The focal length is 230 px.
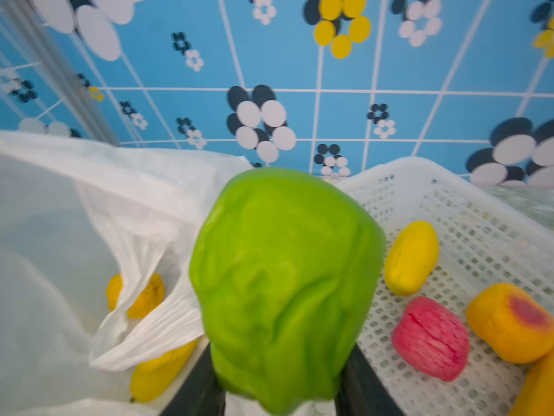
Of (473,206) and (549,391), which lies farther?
(473,206)

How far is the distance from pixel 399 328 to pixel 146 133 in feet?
2.26

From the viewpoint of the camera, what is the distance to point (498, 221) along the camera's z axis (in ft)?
0.91

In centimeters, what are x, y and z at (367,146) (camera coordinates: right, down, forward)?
(19.0, -12.0, 48.3)

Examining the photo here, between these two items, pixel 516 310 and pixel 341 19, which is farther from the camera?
pixel 341 19

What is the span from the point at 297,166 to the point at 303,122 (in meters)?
0.11

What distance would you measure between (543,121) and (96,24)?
83.4 cm

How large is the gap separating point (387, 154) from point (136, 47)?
56.3 centimetres

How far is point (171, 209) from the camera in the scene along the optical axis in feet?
0.57

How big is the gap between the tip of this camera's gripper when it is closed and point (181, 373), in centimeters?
28.6

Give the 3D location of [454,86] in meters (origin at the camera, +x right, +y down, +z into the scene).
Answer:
(0.290, -0.187, 0.374)

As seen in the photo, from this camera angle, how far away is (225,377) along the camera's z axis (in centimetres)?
6.7

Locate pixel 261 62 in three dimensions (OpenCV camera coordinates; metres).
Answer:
(-0.029, -0.258, 0.431)

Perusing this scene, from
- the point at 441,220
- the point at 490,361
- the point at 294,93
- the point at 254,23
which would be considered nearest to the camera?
the point at 490,361

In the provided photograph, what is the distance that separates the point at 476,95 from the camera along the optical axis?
373 millimetres

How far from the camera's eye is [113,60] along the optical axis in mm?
505

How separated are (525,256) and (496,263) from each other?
0.03 m

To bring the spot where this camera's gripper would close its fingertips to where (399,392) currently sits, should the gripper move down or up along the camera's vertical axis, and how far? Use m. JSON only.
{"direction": "down", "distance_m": 0.141}

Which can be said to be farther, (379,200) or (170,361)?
(379,200)

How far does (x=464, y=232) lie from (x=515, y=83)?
0.24 meters

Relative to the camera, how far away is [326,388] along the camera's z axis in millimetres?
69

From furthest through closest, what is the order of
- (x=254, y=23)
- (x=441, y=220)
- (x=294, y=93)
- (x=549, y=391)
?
(x=294, y=93) > (x=254, y=23) > (x=441, y=220) > (x=549, y=391)

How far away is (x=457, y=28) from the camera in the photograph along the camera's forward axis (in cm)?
32.8

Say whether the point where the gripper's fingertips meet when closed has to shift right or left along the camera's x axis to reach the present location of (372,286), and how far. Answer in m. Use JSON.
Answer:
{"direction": "right", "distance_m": 0.030}

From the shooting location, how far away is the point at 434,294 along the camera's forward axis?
31.6cm

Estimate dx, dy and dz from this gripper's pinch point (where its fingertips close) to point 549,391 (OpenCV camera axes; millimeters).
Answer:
(242, 104, 112)

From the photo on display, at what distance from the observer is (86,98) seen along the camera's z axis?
587 millimetres
